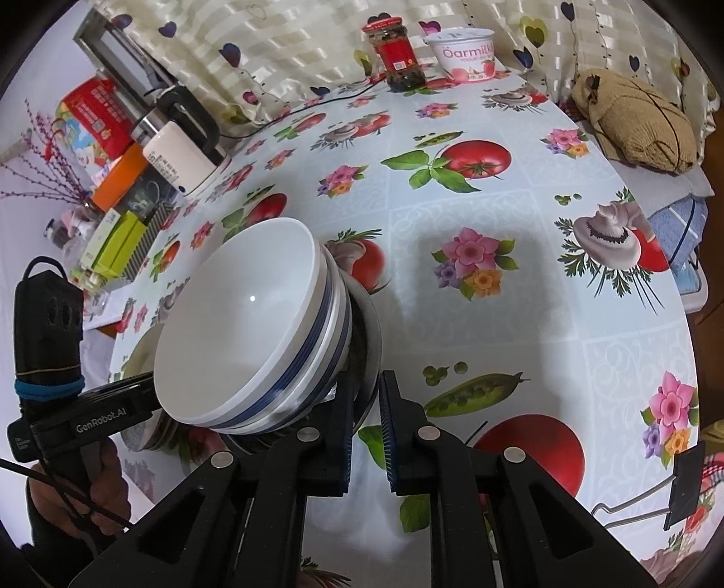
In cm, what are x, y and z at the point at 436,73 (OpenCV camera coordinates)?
(13.7, -43.0, 36.2)

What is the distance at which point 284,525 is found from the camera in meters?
0.044

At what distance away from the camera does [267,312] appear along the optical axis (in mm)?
159

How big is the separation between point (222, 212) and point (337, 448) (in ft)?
1.359

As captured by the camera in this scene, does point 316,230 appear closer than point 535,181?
No

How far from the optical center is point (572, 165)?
0.560ft

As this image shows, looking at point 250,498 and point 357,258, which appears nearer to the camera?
point 250,498

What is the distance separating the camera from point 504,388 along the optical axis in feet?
0.436

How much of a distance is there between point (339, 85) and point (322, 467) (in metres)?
0.660

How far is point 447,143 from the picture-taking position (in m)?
0.243

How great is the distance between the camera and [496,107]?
9.78 inches

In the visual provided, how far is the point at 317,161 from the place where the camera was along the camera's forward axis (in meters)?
0.325

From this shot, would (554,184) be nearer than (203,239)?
Yes

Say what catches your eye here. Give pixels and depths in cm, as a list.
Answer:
- stacked bowls (254, 334): 15.8 cm

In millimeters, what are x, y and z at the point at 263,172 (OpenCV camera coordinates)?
(-153, -212, 381)

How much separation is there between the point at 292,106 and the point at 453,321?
0.631 m

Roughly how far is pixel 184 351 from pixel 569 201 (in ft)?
0.937

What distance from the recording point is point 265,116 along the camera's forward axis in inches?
21.28
